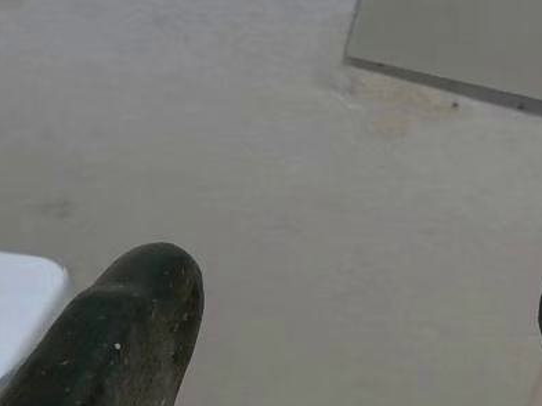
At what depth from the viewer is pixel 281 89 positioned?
428 mm

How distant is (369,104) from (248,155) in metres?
0.104

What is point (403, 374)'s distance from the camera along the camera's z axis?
1.760ft

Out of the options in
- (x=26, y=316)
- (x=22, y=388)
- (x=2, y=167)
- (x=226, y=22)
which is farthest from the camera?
(x=2, y=167)

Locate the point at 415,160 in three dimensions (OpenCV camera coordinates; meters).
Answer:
(0.119, -0.035, 0.447)

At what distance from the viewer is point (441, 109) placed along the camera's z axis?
430 millimetres

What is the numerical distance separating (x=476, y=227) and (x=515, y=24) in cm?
17.0

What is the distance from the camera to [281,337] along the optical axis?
51.9 centimetres

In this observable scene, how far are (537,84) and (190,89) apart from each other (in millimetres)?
267

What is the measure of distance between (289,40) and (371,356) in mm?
303

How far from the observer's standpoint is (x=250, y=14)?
1.335 ft

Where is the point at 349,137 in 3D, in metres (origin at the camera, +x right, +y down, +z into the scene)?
(0.063, -0.052, 0.441)

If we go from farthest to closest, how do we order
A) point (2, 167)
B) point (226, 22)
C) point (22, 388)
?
point (2, 167), point (226, 22), point (22, 388)

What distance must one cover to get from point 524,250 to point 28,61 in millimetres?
431

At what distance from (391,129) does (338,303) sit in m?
0.168

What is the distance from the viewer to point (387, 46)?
41.0cm

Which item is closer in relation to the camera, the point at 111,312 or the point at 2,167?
the point at 111,312

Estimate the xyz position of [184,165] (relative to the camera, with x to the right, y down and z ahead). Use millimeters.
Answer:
(-67, -30, 454)

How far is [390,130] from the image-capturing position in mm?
438

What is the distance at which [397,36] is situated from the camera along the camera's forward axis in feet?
1.334

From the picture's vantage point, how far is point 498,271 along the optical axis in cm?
48.9
